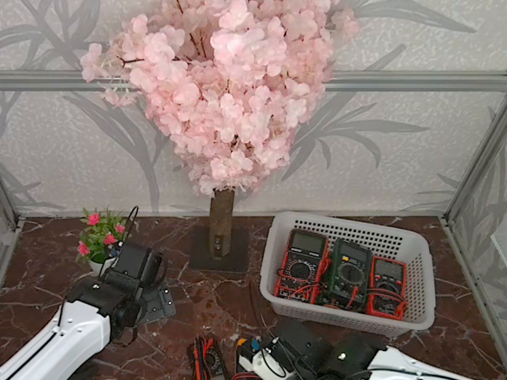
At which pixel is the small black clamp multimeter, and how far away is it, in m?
(209, 371), 0.906 m
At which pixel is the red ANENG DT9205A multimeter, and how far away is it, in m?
(302, 274), 1.003 m
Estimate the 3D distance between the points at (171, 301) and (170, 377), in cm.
21.1
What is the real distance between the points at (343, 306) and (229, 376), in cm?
29.0
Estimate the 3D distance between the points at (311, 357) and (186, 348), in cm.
38.8
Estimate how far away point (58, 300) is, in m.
1.069
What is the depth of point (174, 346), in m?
0.986
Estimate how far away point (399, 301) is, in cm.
98.3
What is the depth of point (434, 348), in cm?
98.6
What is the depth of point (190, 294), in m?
1.073
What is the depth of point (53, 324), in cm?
55.1
